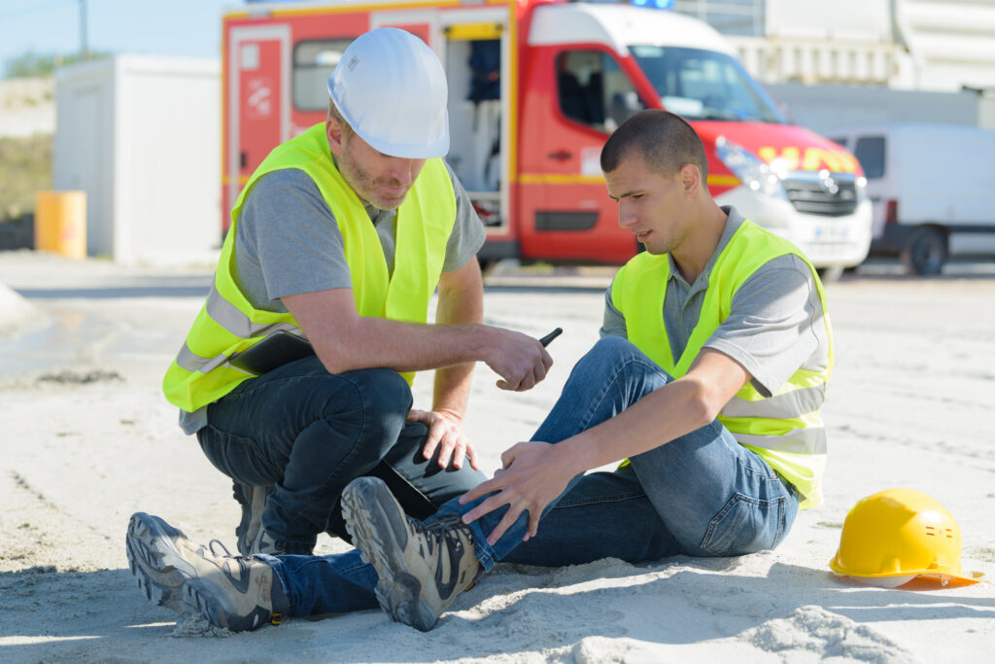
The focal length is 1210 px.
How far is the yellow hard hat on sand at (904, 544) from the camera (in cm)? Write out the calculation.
Edges: (830, 560), (961, 560)
Actual span ≈ 31.4 cm
Span in the image = 961 − 830 = 131 px
Distance = focal length × actual span / span in the image = 1210 × 31.4 / 131 = 290.0 cm
